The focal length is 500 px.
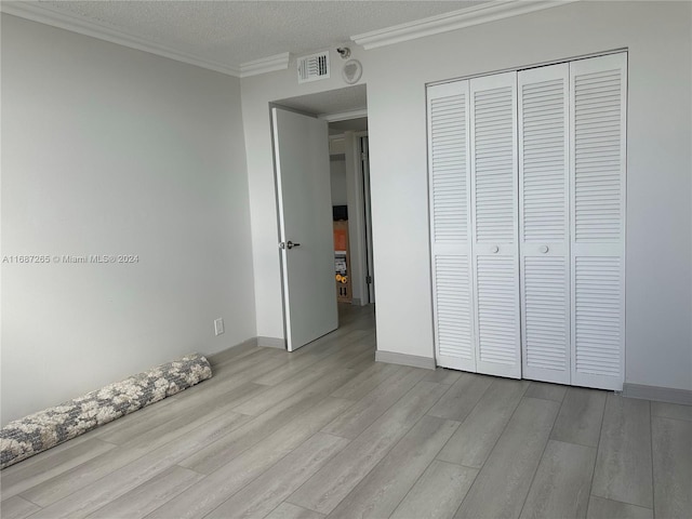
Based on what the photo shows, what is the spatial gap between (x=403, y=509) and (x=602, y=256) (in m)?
1.88

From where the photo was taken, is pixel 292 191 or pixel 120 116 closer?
pixel 120 116

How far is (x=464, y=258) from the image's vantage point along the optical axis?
3377mm

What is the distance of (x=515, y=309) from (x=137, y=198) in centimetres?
260

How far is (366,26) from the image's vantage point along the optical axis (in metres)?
3.29

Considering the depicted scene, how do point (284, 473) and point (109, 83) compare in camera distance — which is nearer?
point (284, 473)

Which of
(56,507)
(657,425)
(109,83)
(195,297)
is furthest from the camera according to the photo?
(195,297)

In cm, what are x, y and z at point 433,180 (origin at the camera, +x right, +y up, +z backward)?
(60, 55, -343)

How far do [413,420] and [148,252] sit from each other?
6.77 feet

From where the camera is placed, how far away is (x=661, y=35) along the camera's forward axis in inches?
104

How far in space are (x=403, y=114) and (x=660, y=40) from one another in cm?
152

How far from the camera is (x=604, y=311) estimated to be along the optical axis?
9.68ft

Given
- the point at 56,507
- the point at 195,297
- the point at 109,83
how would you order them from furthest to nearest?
the point at 195,297 → the point at 109,83 → the point at 56,507

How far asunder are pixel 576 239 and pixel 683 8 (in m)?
1.30

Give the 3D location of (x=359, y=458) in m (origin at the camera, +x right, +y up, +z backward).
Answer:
(0.07, -0.96, -2.40)

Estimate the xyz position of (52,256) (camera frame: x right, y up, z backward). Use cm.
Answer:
(-167, 2, -284)

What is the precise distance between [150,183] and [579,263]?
9.27 ft

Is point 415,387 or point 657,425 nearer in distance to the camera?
point 657,425

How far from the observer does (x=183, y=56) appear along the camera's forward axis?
11.9ft

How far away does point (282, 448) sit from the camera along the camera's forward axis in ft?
8.34

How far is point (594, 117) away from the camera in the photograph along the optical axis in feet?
9.43

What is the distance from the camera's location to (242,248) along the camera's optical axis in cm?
422

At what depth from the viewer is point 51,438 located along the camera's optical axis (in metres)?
2.64
